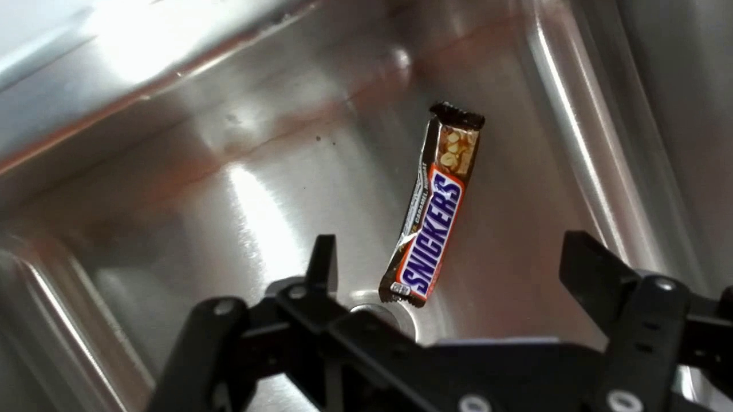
Q1. Which one is deeper in the image, the bar seen at (436, 211) or the spot at (241, 229)? Answer in a sentence.
A1. Given the spot at (241, 229) and the bar seen at (436, 211), the farther one from the lens is the spot at (241, 229).

Q2. Which one is deeper in the image, the spot at (540, 316) or the spot at (645, 279)? Answer in a sentence.
A2. Given the spot at (645, 279) and the spot at (540, 316), the farther one from the lens is the spot at (540, 316).

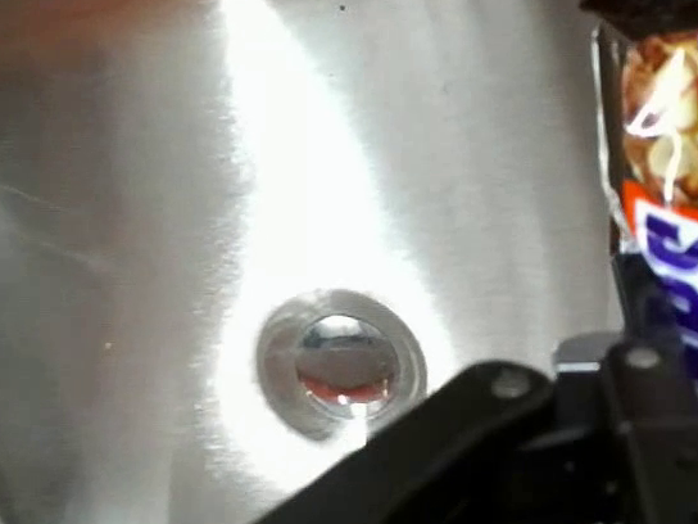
Q3. Which one is deeper in the image, the chocolate bar seen at (694, 123) or the spot at (54, 159)? Answer in a sentence.
A3. Given the spot at (54, 159) and the chocolate bar seen at (694, 123), the farther one from the lens is the spot at (54, 159).

Q4. Which one is deeper in the image, the spot at (358, 181) or the spot at (110, 307)? Answer in a sentence.
A4. Given the spot at (110, 307) and the spot at (358, 181), the farther one from the lens is the spot at (110, 307).

